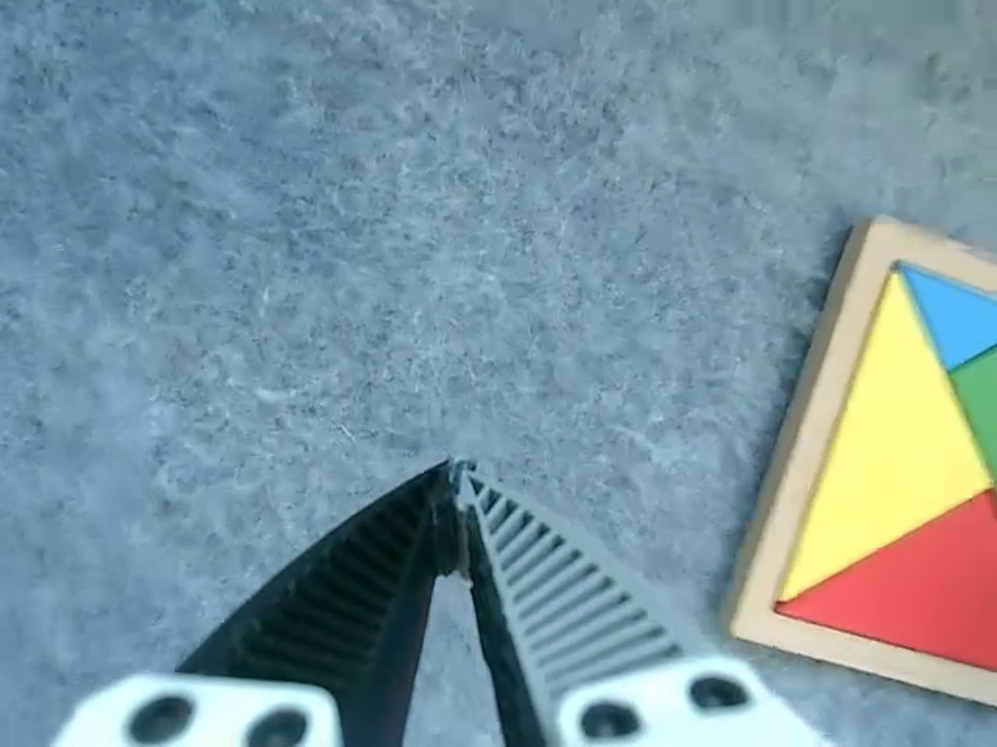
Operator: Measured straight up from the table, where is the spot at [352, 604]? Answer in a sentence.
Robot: Its height is 9.3 centimeters.
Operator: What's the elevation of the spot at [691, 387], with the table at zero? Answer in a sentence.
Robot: Its height is 0.0 centimeters.
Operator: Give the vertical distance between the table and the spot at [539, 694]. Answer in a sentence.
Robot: It's 11.2 centimeters up.
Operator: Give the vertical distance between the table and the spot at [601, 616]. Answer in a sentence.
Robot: Its height is 10.0 centimeters.
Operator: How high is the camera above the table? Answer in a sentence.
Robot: It's 18.5 centimeters up.
